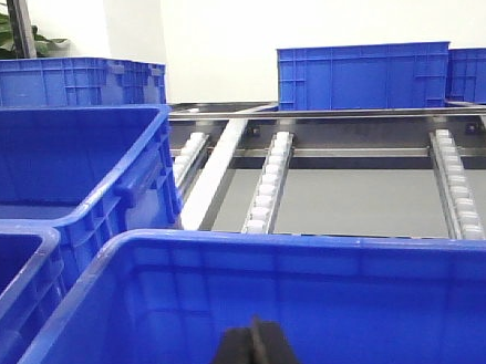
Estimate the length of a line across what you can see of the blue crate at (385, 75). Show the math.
Physical span ≈ 39.3 cm
Opposite edges: (279, 80), (446, 74)
Span in the image = √((446 - 279)² + (80 - 74)²) = 167 px
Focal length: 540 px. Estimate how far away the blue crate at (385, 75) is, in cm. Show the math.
Depth = focal length · physical span / span in the image = 540 · 39.3 / 167 = 127.1 cm
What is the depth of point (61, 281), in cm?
48.1
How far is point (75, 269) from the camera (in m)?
0.507
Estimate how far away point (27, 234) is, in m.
0.480
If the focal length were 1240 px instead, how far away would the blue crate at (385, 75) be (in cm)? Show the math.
Depth = focal length · physical span / span in the image = 1240 · 39.3 / 167 = 291.8 cm
